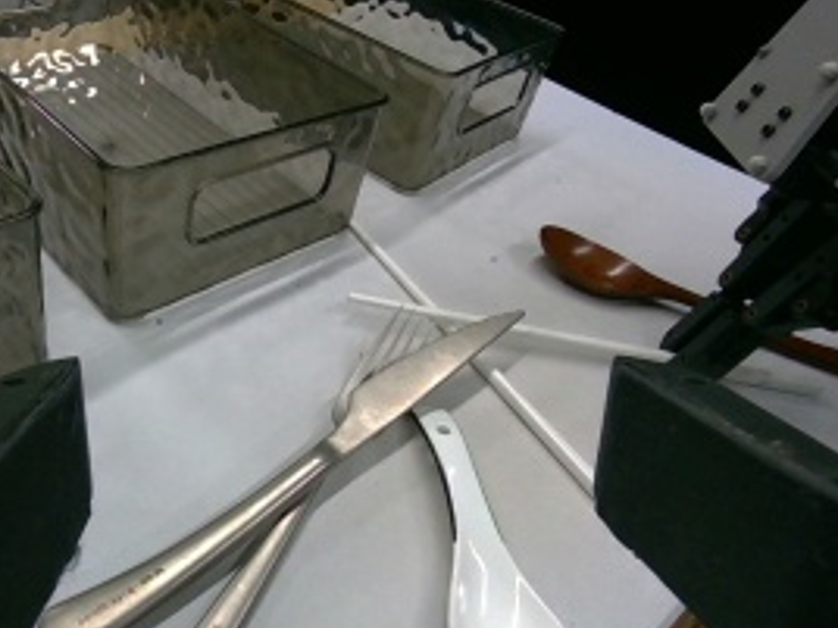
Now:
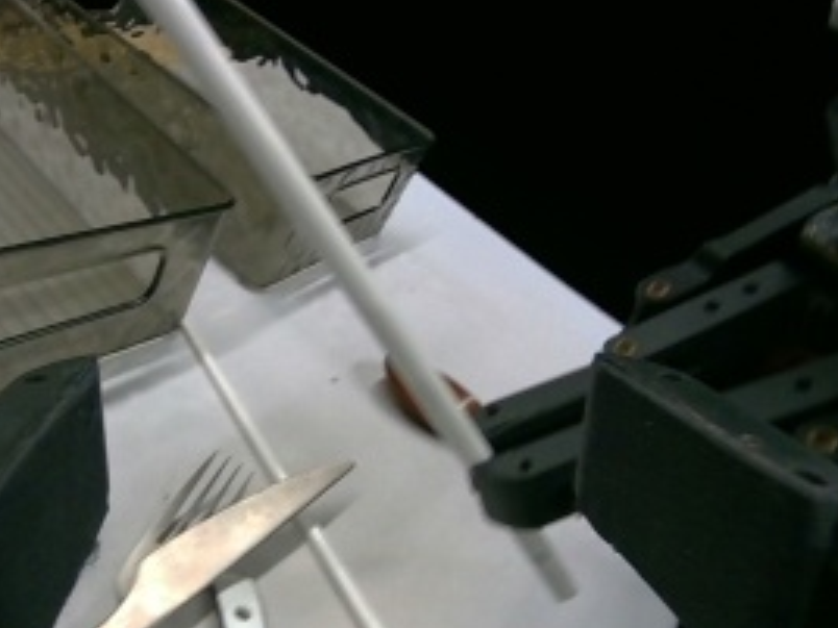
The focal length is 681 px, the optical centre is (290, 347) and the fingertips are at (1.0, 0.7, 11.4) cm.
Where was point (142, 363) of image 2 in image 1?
[321, 257]
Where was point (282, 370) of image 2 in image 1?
[445, 255]
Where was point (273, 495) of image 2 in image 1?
[456, 339]
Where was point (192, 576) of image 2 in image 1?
[396, 401]
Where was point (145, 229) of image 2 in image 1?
[319, 126]
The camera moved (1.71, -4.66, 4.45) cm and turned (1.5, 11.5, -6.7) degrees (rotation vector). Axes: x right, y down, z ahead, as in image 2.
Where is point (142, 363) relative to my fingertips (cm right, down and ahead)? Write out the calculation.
Same point in image 1: (321, 257)
Lens distortion: small
Corrected for the turn = (321, 257) rotated by (-1.5, -11.5, 6.7) degrees = (193, 271)
Disparity in y = 271 - 363 = -92 px
Pixels from centre = 271 - 347 = -76 px
Depth = (focal length × move down - pixels from centre × move ahead) / disparity = (681 × (-4.66) - (-76) × 4.45) / (-92) = (-3173.46 - (-338.2)) / (-92) = -2835.26 / (-92) = 30.8 cm
Right of the camera = (x - centre x) × depth / focal length = (142 - 290) × 30.8 / 681 = -6.7 cm
Down from the camera = (y - centre y) × depth / focal length = (363 - 347) × 30.8 / 681 = 0.7 cm
Offset = (right, down, depth) - fingertips = (-6.7, 0.7, 30.8) - (1.0, 0.7, 11.4) = (-7.7, 0.0, 19.4) cm
Between the fingers? no
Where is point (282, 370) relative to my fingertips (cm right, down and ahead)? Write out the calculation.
Same point in image 1: (445, 255)
Lens distortion: small
Corrected for the turn = (445, 255) rotated by (-1.5, -11.5, 6.7) degrees = (314, 286)
Disparity in y = 286 - 370 = -84 px
Pixels from centre = 286 - 347 = -61 px
Depth = (focal length × move down - pixels from centre × move ahead) / disparity = (681 × (-4.66) - (-61) × 4.45) / (-84) = (-3173.46 - (-271.45)) / (-84) = -2902.01 / (-84) = 34.5 cm
Right of the camera = (x - centre x) × depth / focal length = (282 - 290) × 34.5 / 681 = -0.4 cm
Down from the camera = (y - centre y) × depth / focal length = (370 - 347) × 34.5 / 681 = 1.2 cm
Offset = (right, down, depth) - fingertips = (-0.4, 1.2, 34.5) - (1.0, 0.7, 11.4) = (-1.4, 0.5, 23.1) cm
Between the fingers? no
